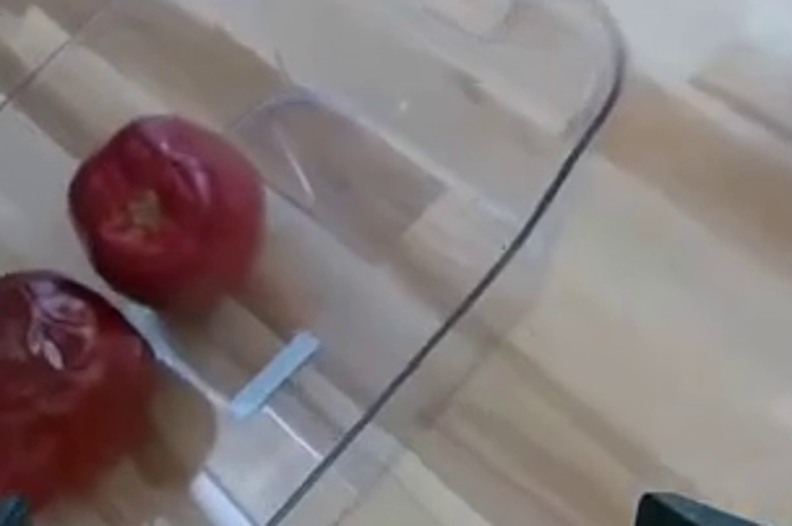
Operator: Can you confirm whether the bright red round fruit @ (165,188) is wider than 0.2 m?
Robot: no
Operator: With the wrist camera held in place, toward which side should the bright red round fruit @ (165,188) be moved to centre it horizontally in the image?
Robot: right
